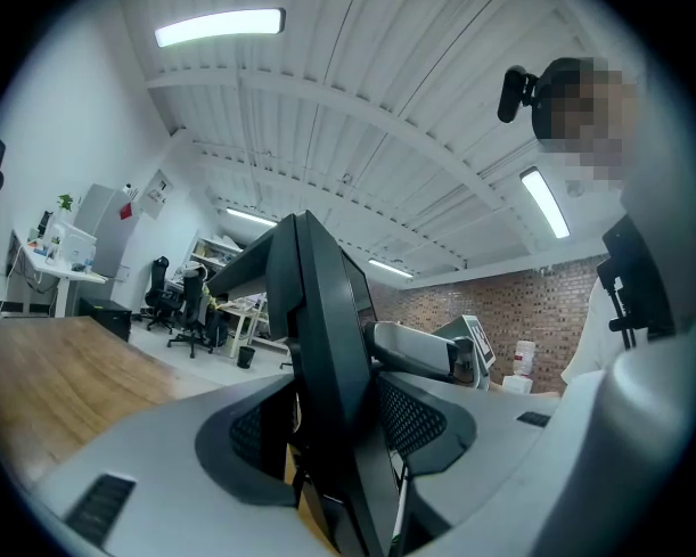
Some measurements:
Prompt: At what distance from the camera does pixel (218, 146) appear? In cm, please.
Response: about 173.3 centimeters

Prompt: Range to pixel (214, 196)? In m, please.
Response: about 3.016 meters

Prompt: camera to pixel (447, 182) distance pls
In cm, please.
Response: about 170.6 centimeters

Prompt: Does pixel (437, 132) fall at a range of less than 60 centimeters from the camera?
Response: no

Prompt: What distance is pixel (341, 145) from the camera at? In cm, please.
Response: about 161.3 centimeters

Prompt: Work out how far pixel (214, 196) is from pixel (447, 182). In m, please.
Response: about 4.378 meters

